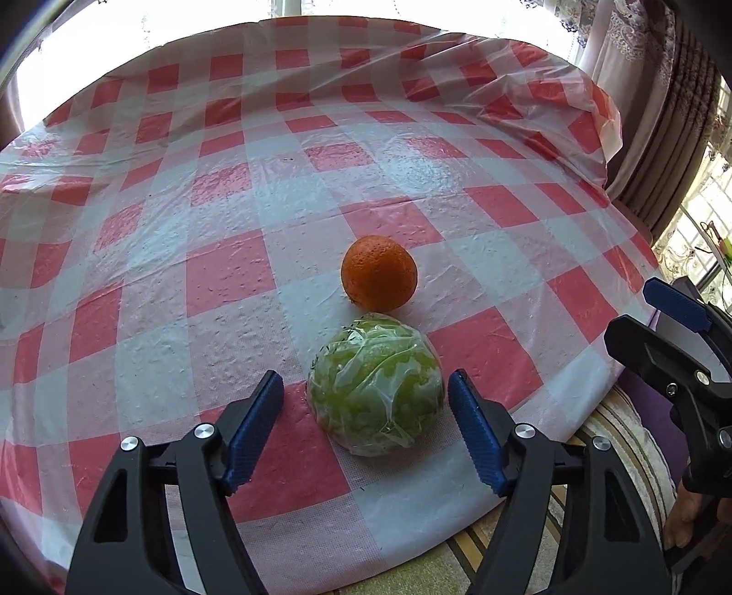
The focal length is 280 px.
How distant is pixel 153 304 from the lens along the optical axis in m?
0.139

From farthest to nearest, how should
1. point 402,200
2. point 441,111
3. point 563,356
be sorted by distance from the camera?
point 441,111 > point 402,200 > point 563,356

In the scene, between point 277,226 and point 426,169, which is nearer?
point 277,226

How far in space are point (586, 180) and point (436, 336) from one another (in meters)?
0.358

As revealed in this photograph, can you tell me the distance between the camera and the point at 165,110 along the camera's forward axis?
0.268 m

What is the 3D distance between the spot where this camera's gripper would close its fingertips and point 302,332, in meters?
0.039

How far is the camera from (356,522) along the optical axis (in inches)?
3.54

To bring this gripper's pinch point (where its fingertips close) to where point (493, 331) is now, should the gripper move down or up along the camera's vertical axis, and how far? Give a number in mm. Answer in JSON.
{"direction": "up", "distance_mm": 19}

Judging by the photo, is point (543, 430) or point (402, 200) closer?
point (543, 430)

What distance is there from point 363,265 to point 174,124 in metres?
0.404

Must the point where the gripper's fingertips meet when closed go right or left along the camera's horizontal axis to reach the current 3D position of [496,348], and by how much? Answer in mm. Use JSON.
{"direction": "right", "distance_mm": 70}

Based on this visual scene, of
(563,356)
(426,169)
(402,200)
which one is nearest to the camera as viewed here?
(563,356)

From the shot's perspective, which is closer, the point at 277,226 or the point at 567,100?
the point at 277,226

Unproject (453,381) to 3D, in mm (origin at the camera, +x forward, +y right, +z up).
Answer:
(112, 36, -33)

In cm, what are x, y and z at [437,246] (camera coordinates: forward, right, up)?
(17.9, 4.6, 3.8)

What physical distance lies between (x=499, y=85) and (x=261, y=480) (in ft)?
1.819

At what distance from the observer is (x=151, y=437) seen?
0.097m

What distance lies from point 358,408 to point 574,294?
0.180m

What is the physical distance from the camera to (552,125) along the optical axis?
0.295 meters

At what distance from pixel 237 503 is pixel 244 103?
18.48 inches

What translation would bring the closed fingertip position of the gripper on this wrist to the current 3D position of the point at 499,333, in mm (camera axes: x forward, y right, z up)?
(15, 74, 18)

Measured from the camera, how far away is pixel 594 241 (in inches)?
8.34

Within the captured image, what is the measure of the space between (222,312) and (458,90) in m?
0.500

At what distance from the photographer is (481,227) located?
0.645 ft

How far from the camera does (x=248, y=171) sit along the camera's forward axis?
0.730 ft

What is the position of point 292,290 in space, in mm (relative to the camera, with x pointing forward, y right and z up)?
(152, -42, 7)

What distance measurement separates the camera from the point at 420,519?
3.56 inches
